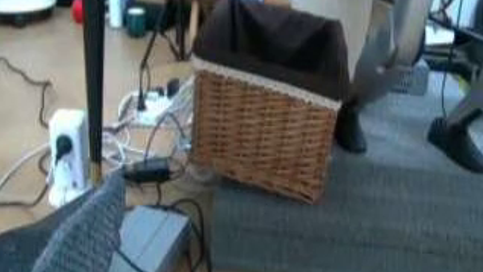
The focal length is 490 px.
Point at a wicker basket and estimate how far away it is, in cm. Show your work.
Position in the image: (263, 131)
Edge pixels: (194, 113), (328, 152)
Apparent size = sqrt((328 - 194)**2 + (152 - 113)**2) = 140 px
Real size ~ 28.5 cm
Depth = focal length * real size / apparent size = 490 * 28.5 / 140 = 99.8 cm
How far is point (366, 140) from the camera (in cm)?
134.6
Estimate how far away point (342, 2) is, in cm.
135.6
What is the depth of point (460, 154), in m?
1.29
